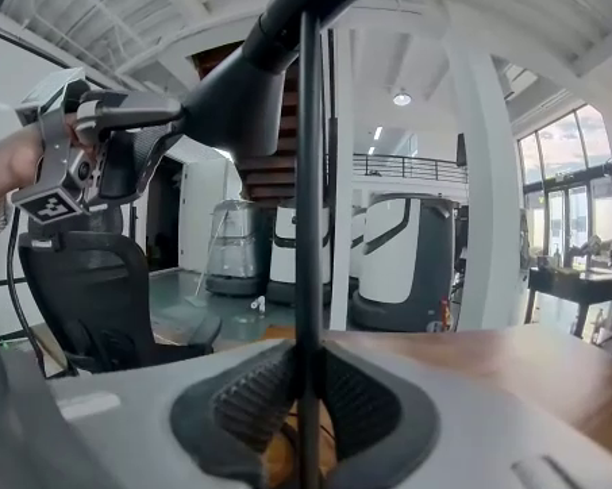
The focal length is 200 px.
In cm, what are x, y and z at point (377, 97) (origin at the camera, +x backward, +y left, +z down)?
(-543.2, -226.1, -468.3)

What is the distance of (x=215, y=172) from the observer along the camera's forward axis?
3240 mm

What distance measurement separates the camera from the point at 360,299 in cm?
153.8

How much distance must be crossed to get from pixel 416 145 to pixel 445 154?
3.546 ft

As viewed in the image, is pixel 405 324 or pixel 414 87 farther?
pixel 414 87

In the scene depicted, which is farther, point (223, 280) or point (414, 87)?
point (414, 87)

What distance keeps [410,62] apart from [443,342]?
644.8 centimetres

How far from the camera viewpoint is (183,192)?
11.086 ft

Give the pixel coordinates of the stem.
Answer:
[307,235]

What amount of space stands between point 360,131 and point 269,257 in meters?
6.14

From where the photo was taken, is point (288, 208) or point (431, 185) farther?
point (431, 185)

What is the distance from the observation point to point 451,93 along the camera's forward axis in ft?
14.95

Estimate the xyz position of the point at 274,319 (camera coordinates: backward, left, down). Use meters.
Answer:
(-1.706, 0.272, 0.654)

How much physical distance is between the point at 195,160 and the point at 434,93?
709.5 cm

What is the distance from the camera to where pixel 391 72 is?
435.3 centimetres

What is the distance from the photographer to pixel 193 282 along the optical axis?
8.642 feet

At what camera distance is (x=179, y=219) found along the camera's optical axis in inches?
135.29

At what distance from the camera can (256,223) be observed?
228.8 cm
